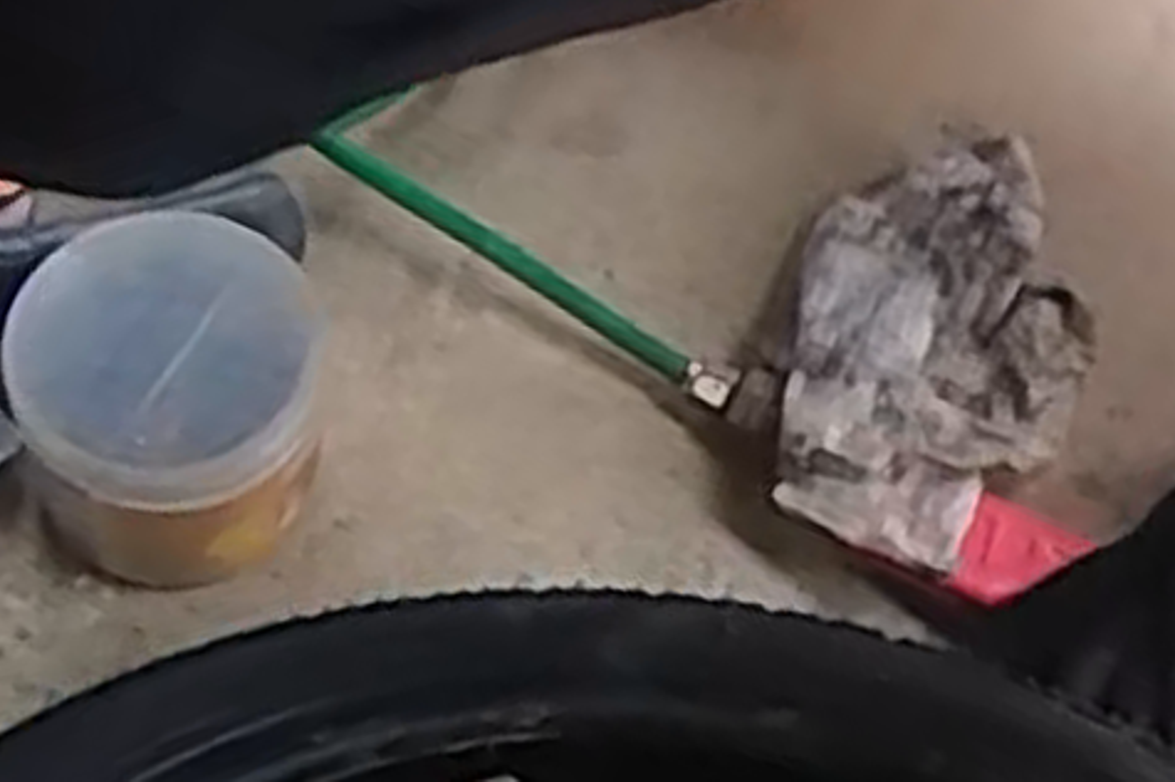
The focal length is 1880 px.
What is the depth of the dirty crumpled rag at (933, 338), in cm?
56.9
